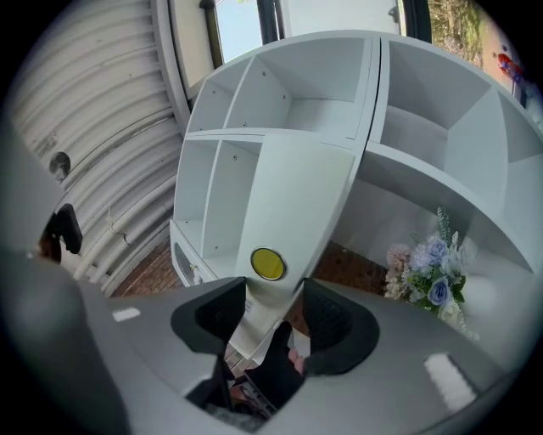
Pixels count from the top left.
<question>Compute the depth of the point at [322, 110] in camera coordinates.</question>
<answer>It's about 35.1 cm away.</answer>
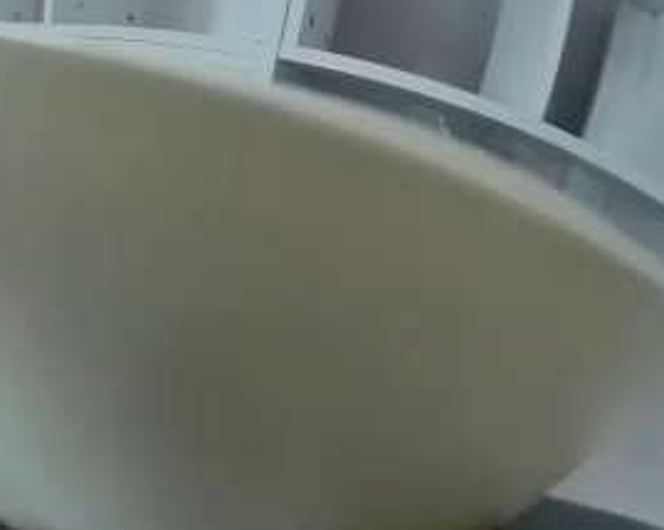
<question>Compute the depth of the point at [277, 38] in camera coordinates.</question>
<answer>It's about 33.4 cm away.</answer>
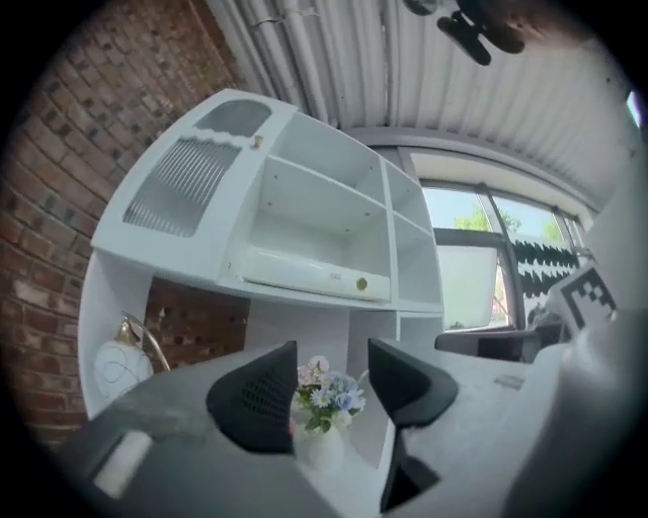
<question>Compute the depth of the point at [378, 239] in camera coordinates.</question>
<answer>It's about 46.1 cm away.</answer>
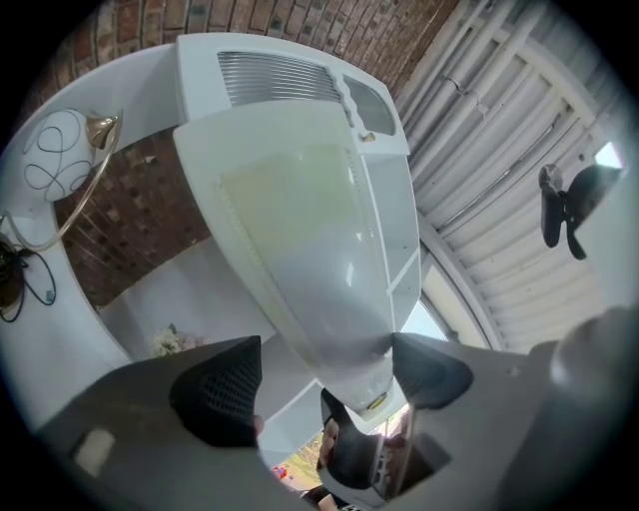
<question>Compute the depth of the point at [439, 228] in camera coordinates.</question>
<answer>It's about 127.3 cm away.</answer>
